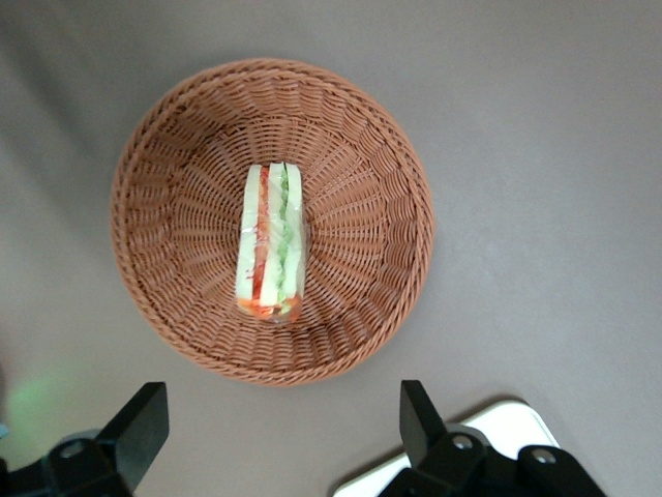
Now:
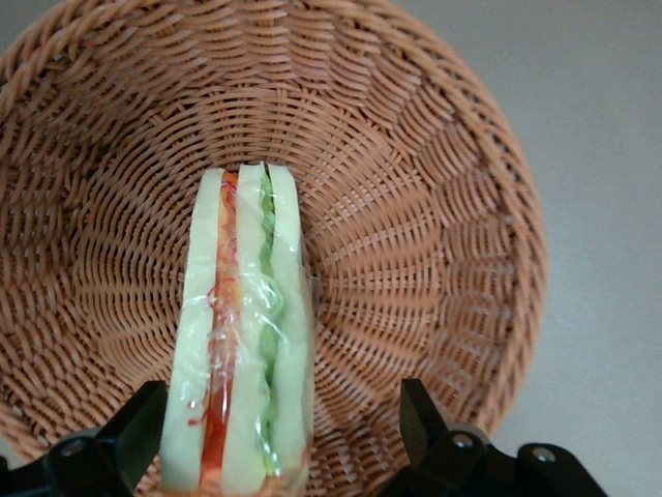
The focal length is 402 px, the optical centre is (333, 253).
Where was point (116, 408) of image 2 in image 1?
[193, 303]
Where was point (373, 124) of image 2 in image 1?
[346, 142]
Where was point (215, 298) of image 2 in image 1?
[257, 229]
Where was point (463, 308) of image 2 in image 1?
[395, 249]
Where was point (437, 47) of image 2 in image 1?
[375, 106]
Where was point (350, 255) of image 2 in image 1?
[331, 216]
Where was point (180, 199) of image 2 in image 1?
[235, 181]
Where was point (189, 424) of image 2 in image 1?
[247, 278]
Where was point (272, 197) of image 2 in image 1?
[287, 181]
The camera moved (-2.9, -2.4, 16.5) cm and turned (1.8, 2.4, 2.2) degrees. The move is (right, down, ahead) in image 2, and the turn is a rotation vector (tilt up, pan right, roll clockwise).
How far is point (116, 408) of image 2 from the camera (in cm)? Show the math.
Same point in image 1: (193, 303)
Lens distortion: small
Without the rotation = (193, 303) rotated by (-1.8, -2.4, -2.2) degrees = (175, 323)
Shift in y = 323 - 408 = -85 px
Pixels from centre = 323 - 253 = 70 px
Depth = (focal length * move down - pixels from centre * move ahead) / shift = (402 * (-2.4) - 70 * 16.5) / (-85) = (-964.8 - 1155) / (-85) = -2119.8 / (-85) = 24.9 cm
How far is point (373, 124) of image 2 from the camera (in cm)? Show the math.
Same point in image 1: (346, 142)
Lens distortion: small
Without the rotation = (346, 142) rotated by (-1.8, -2.4, -2.2) degrees = (325, 155)
Shift in x = 325 - 373 = -48 px
Pixels from centre = 325 - 333 = -8 px
Depth = (focal length * move right - pixels from centre * move ahead) / shift = (402 * (-2.9) - (-8) * 16.5) / (-48) = (-1165.8 - (-132)) / (-48) = -1033.8 / (-48) = 21.5 cm
